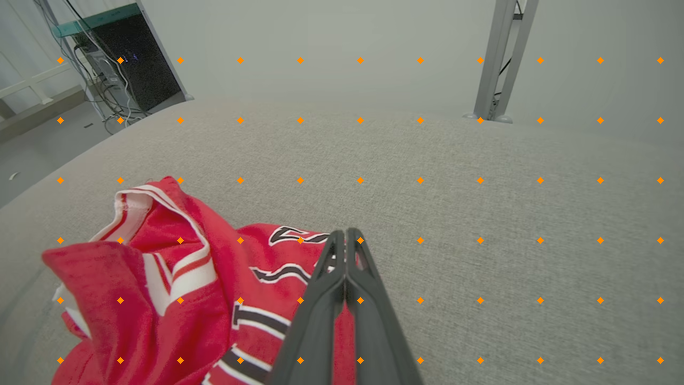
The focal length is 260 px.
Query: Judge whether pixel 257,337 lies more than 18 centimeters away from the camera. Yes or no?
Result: No.
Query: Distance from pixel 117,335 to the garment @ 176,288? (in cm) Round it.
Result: approx 3 centimeters
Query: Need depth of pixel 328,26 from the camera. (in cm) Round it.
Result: Its depth is about 59 centimeters.
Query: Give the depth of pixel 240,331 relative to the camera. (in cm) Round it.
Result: It's 11 centimeters away.
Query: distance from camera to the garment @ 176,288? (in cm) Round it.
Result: Close to 12 centimeters.
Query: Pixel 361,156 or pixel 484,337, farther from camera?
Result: Pixel 361,156 sits farther back.
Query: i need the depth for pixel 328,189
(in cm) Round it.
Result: Roughly 26 centimeters.
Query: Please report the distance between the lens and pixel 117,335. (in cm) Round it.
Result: It's roughly 11 centimeters from the lens.
